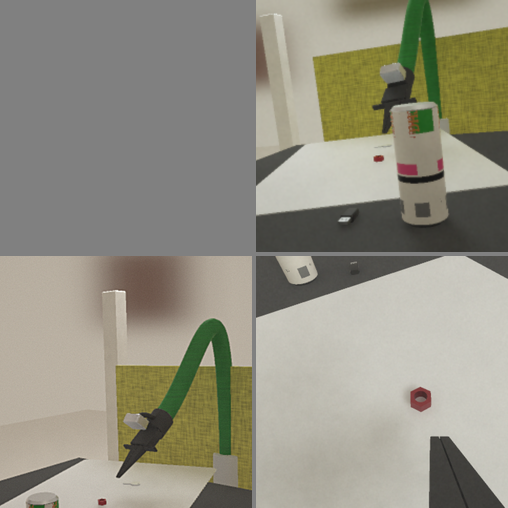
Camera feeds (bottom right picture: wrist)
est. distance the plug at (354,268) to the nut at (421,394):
0.292 m
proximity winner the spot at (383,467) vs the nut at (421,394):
The spot at (383,467)
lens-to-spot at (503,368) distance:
0.203 m
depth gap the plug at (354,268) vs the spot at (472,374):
0.168 m
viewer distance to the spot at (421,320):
0.268 m
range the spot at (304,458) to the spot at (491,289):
0.325 m
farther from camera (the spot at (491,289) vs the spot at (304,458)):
The spot at (491,289)
